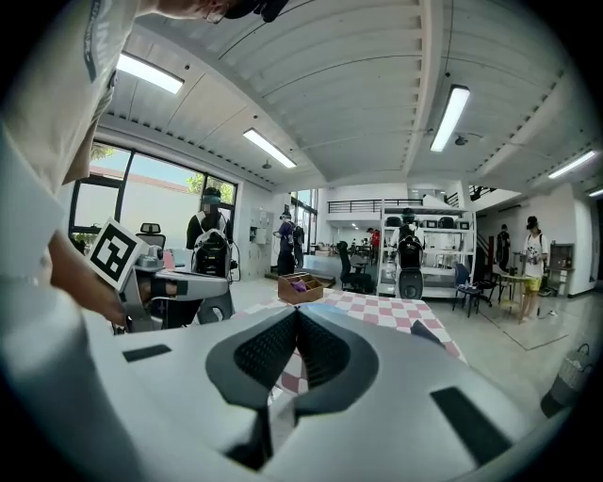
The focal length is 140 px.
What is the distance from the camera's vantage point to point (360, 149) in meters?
2.335

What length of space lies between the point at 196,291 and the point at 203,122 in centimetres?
280.4

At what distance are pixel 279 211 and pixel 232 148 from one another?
2674 millimetres

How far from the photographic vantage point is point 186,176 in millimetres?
2508

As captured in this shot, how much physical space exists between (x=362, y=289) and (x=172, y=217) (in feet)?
14.310

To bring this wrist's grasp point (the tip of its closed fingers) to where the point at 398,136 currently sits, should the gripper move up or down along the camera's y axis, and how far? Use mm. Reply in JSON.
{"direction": "up", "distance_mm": 1743}

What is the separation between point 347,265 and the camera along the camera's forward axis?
2.728m

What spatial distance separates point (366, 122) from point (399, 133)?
0.608m

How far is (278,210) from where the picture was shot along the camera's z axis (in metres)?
4.830

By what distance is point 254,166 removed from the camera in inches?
128.54

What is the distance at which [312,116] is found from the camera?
1684 mm

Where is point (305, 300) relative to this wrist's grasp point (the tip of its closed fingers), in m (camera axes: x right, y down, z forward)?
(0.038, 0.255, 0.549)

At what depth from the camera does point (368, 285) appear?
9.574 ft

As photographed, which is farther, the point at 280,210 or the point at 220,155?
the point at 280,210

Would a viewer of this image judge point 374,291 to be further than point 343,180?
No

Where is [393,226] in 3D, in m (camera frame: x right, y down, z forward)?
(1.909, -0.226, 2.571)

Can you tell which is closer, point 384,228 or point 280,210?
point 384,228

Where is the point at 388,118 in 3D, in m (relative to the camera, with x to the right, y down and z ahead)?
(1.274, -1.706, 1.463)

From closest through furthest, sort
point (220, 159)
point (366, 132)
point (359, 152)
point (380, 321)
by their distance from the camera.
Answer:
point (380, 321)
point (366, 132)
point (359, 152)
point (220, 159)

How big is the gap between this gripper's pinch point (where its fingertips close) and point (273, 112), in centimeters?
233.3

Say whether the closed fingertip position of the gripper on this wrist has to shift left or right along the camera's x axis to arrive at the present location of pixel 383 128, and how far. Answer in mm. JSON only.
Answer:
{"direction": "right", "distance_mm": 1319}

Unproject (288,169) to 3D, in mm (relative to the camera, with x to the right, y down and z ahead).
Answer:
(-272, -1753, 3465)

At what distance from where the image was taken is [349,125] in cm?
178.8

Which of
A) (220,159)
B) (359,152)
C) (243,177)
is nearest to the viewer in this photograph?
(359,152)

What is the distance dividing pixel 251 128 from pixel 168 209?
2.355 meters

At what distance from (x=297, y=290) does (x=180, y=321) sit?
527mm

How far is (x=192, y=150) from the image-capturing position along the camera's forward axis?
7.154ft
